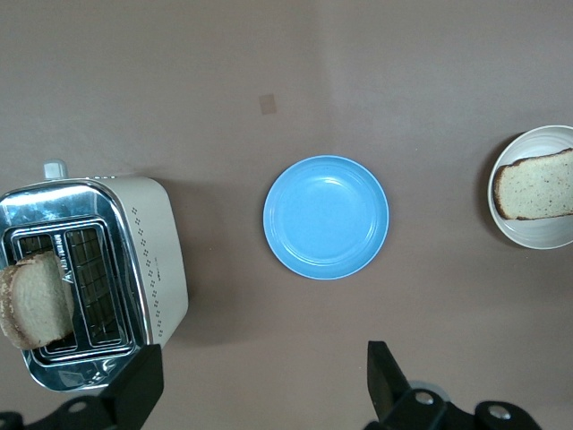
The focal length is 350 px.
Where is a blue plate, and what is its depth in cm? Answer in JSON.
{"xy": [325, 214], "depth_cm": 56.2}
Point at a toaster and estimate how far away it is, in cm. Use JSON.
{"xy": [108, 226], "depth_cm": 38.4}
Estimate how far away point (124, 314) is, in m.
0.402
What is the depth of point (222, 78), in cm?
53.7
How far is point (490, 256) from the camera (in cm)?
58.5
